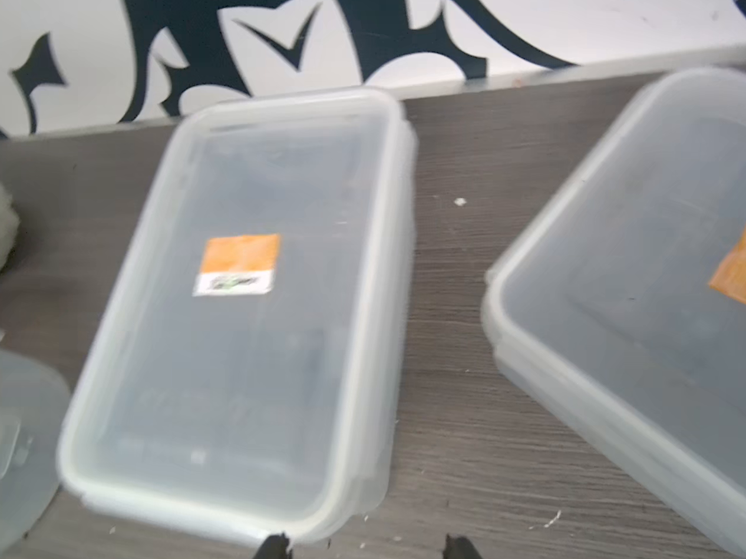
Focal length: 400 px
Suppose the picture is rotated 360 degrees. Which side of the gripper would the lid seen at (204, 437) then be on, right or left?
=> left
Suppose the image is mirrored so that its top and bottom trade places. Is the orange sticker seen at (239, 258) then on the left or right side?
=> left
If I push the orange sticker seen at (239, 258) from its left side, will it move toward the centre or away from the centre of the photo?
=> toward the centre
